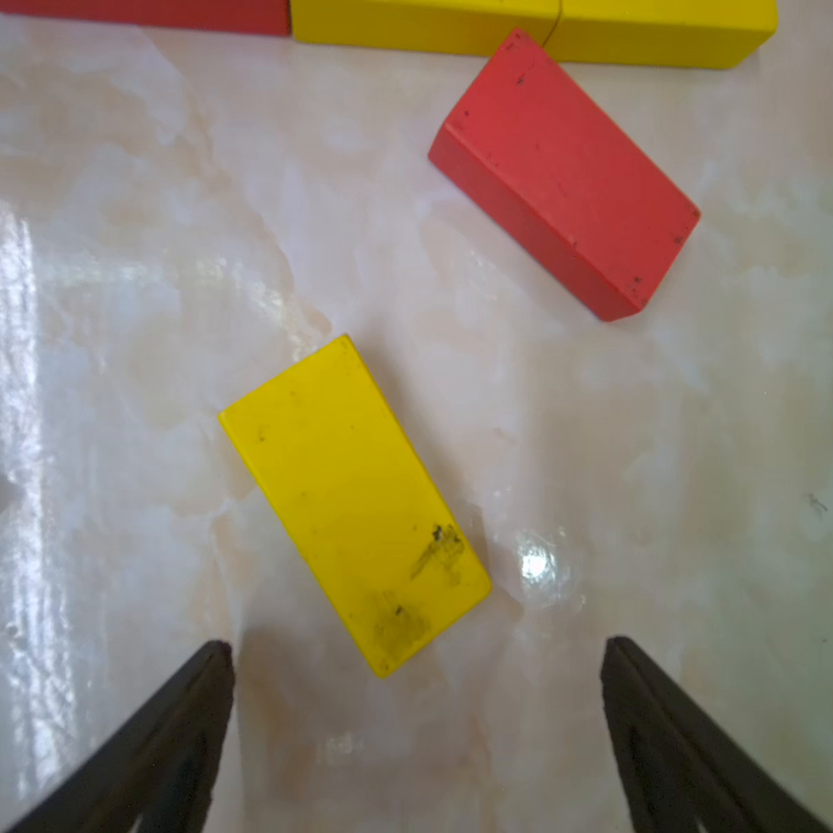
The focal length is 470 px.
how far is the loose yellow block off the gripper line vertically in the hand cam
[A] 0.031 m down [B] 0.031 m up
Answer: B
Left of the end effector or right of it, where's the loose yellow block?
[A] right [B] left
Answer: B
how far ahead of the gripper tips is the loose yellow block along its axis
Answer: 0.012 m
